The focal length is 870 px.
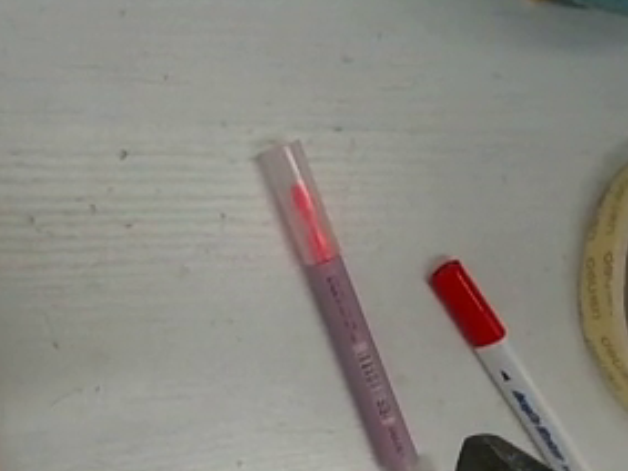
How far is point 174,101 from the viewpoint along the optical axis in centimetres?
27.5

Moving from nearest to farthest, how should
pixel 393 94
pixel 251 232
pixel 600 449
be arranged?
pixel 251 232, pixel 393 94, pixel 600 449

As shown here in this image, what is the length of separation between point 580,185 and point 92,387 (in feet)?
0.626

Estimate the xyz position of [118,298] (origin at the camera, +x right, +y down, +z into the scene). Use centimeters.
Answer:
(-6.0, 2.0, 26.5)

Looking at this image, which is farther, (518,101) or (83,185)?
(518,101)

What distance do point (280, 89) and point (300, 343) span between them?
82 mm

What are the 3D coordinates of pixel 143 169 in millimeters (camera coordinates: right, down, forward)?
(-53, -20, 270)

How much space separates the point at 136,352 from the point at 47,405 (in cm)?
3.1

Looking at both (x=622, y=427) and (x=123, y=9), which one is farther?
(x=622, y=427)

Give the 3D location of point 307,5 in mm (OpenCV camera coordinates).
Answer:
(-3, -73, 294)

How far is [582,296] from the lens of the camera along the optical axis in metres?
0.327

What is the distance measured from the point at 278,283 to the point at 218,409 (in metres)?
0.045

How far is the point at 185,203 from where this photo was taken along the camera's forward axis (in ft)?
0.901

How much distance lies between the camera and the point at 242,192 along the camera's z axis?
28.2 cm

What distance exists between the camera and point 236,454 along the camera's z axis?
276 mm

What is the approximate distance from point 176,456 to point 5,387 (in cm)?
5.7

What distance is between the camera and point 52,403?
0.836ft

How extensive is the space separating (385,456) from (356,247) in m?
0.071

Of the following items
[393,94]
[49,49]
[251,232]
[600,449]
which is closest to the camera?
[49,49]

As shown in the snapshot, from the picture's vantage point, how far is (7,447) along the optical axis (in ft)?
0.818

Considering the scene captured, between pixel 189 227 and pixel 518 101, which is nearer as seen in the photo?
pixel 189 227

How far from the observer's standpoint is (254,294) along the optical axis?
0.923 feet

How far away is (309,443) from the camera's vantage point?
0.938ft
